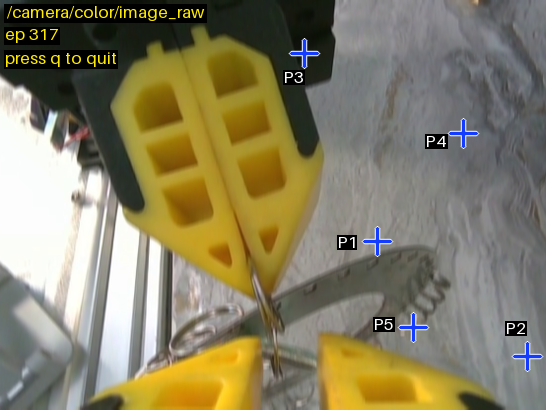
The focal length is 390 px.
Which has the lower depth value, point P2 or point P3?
Point P3.
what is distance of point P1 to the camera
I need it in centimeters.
26.9 cm.
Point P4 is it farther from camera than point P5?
Yes.
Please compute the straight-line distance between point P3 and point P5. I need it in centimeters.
17.9 cm.
